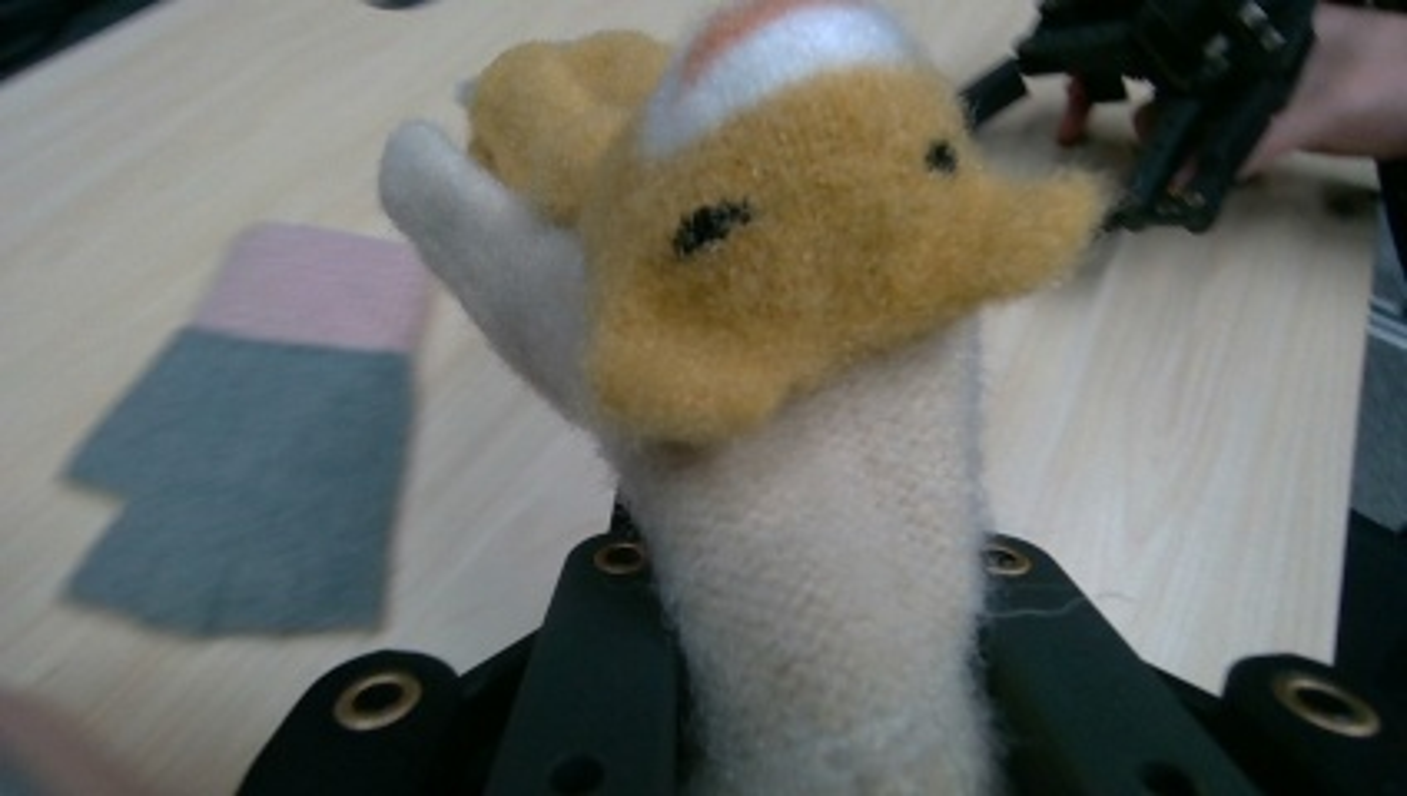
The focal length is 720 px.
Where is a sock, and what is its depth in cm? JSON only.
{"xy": [247, 449], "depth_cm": 24.9}
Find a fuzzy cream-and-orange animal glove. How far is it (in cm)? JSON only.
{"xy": [725, 263], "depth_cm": 5.9}
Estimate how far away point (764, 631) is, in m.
0.065
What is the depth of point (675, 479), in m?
0.067
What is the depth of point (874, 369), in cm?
6.5
